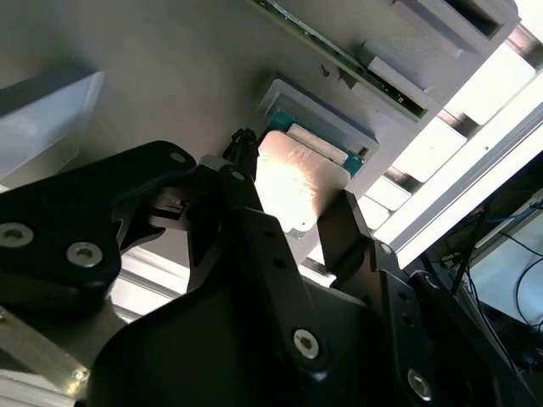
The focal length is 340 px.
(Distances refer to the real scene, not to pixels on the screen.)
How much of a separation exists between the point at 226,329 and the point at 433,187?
0.159m

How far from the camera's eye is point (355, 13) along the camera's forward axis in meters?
0.136

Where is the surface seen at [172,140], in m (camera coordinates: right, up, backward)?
(-0.049, 0.031, -0.170)

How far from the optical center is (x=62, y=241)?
0.066m

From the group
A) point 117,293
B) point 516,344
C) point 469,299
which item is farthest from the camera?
point 516,344

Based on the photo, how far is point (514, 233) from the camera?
1069 mm

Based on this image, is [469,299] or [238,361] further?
[469,299]

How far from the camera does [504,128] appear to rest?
0.168 meters

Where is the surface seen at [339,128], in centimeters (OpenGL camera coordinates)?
(3.1, 3.3, -15.1)

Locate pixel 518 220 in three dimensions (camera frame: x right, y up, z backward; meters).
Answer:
(0.779, -0.063, -1.042)

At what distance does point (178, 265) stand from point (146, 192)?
145 millimetres

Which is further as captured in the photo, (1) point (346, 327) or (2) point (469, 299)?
(2) point (469, 299)

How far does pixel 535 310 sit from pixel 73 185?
1.666 metres

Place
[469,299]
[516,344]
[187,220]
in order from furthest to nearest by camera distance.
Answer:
[516,344] > [469,299] > [187,220]

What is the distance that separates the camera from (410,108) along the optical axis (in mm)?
132

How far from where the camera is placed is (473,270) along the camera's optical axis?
1.160 meters

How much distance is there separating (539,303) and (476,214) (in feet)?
1.746

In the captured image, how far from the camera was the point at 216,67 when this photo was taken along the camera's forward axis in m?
0.150

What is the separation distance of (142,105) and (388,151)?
0.123 m

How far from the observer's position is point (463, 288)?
1.044 m

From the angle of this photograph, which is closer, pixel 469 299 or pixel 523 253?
pixel 469 299

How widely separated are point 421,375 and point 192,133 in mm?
139

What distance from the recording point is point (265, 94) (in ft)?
0.509
